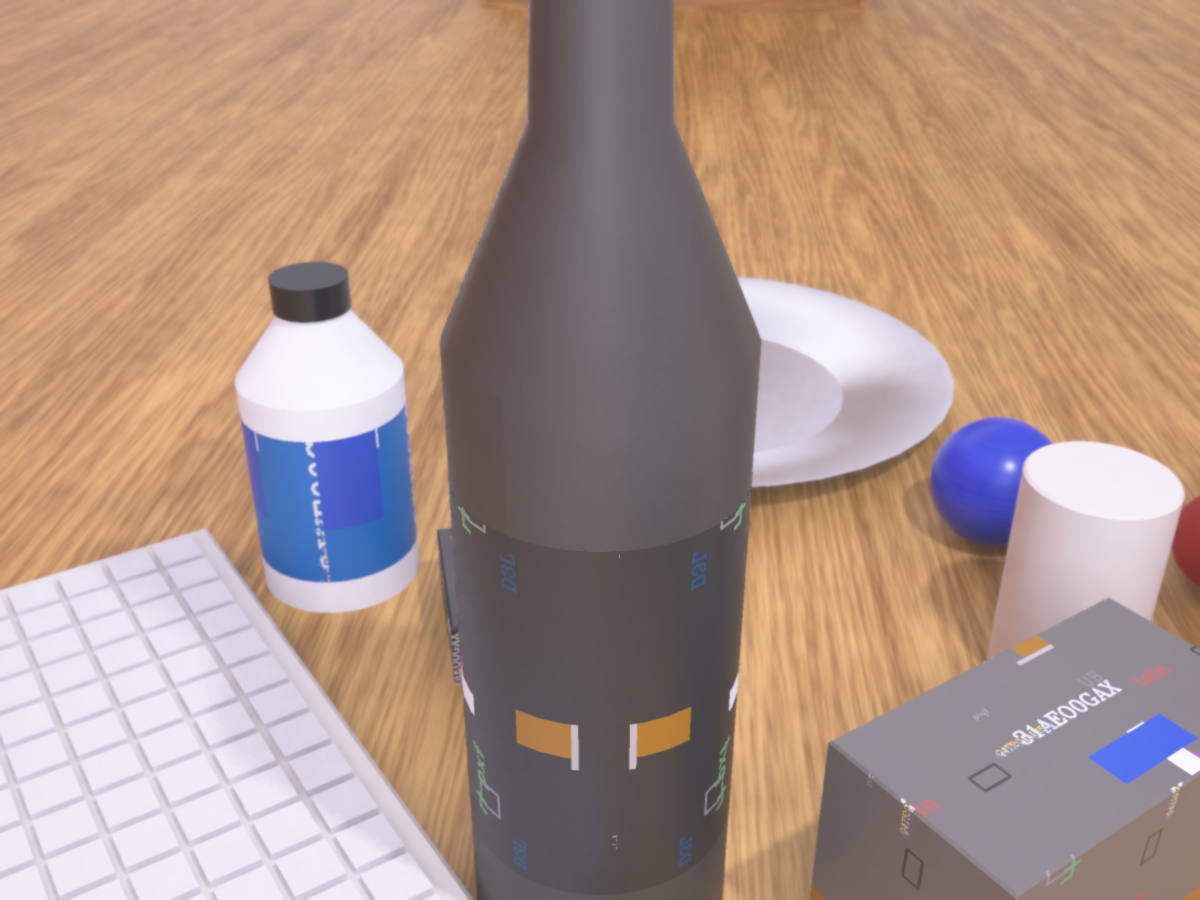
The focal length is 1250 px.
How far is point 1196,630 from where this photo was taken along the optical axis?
50.1cm

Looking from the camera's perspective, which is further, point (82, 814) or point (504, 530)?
point (82, 814)

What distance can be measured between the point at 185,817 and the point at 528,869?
122 millimetres

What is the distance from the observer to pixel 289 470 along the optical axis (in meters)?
0.479

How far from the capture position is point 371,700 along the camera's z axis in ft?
1.520

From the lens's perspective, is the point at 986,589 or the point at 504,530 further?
the point at 986,589

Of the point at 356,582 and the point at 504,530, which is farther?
the point at 356,582

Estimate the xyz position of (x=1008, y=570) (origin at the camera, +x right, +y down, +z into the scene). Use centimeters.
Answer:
(14.9, 4.4, 45.6)

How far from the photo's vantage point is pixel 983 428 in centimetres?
53.4

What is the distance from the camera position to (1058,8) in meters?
1.726

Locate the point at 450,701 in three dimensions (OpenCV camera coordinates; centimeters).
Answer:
(-5.5, 9.3, 46.3)

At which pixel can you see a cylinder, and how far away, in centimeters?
[1084, 537], 42.1 centimeters

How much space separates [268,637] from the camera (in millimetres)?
474

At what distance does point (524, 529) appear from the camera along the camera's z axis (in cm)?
28.3

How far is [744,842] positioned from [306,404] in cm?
22.1

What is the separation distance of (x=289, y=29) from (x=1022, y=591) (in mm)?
1396

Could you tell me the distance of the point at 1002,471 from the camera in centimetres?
52.0

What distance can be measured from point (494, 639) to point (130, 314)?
22.14 inches
